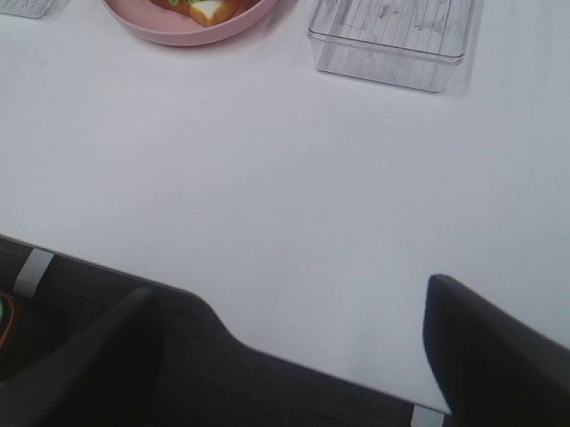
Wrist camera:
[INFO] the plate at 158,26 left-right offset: left by 12 cm
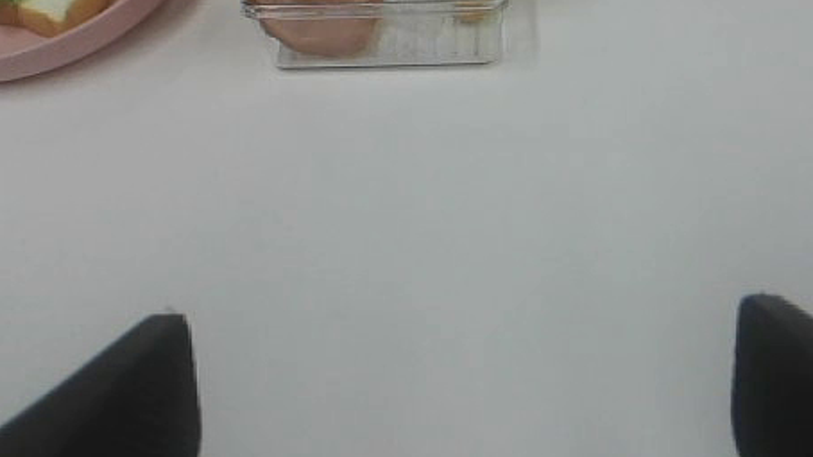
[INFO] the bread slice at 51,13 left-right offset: left by 21 cm
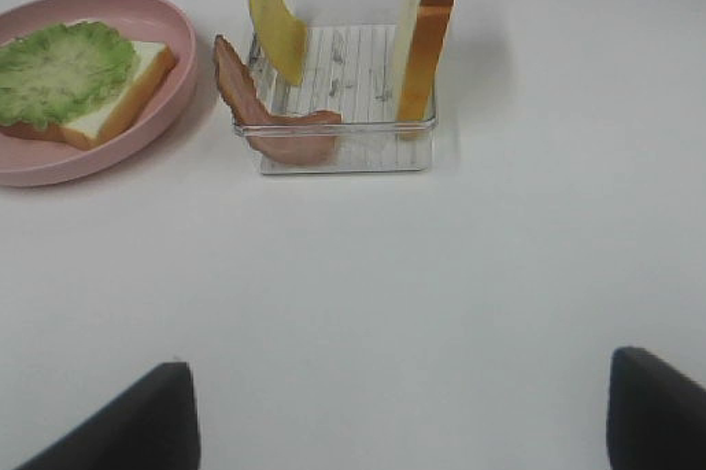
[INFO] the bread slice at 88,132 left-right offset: left by 21 cm
